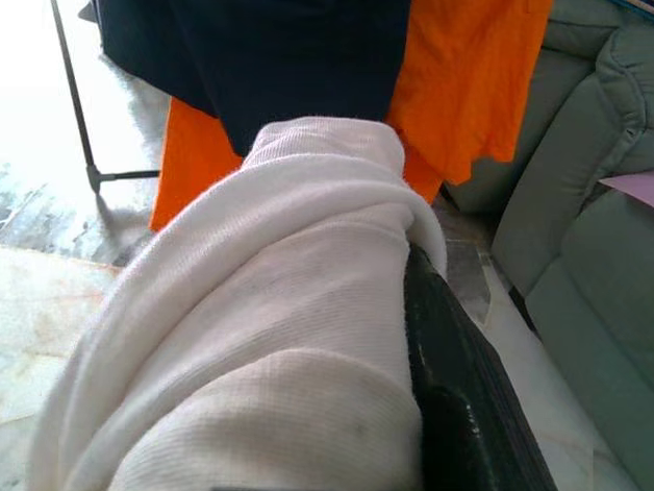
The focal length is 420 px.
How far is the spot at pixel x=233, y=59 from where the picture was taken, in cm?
45.8 centimeters, roughly.

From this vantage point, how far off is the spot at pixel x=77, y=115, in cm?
Roughly 86.0 centimeters.

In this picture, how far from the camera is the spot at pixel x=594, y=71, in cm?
78.2 centimeters or so.

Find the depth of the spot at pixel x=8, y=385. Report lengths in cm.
The depth is 67.7 centimeters.

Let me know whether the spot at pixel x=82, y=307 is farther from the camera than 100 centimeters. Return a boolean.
False

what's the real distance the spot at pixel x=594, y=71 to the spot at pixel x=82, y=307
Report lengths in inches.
The distance is about 41.0 inches.

